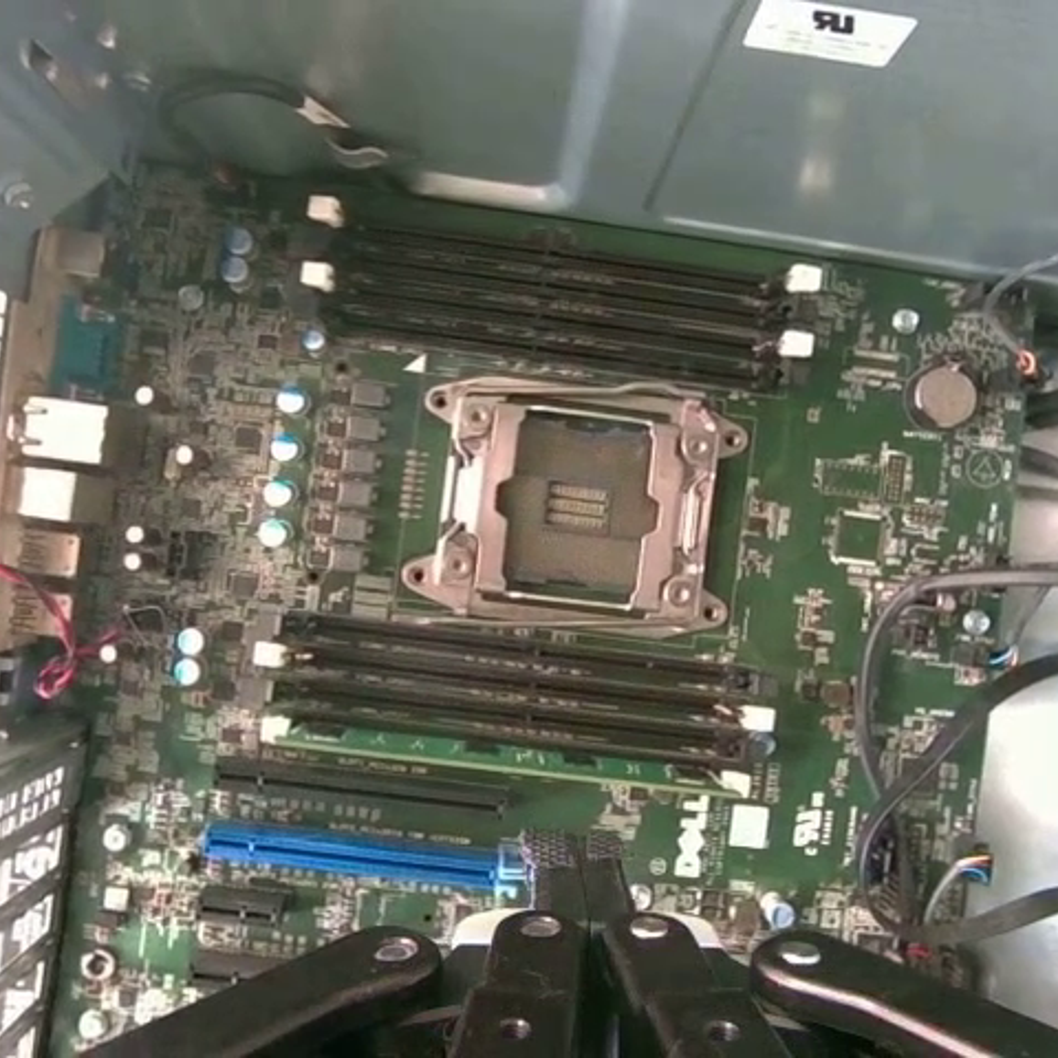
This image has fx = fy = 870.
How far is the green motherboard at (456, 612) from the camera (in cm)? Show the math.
True span ≈ 25.1 cm
Edges: (80, 610), (869, 615)
Span in pixels = √((869 - 80)² + (615 - 610)²) = 789 px
Distance = focal length · true span / span in pixels = 870 · 25.1 / 789 = 27.7 cm
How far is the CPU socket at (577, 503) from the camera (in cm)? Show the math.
True span ≈ 8.4 cm
Edges: (446, 489), (711, 518)
Span in pixels = √((711 - 446)² + (518 - 489)²) = 267 px
Distance = focal length · true span / span in pixels = 870 · 8.4 / 267 = 27.4 cm
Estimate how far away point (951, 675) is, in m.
0.282
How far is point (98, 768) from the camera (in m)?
0.271
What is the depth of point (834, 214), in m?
0.256
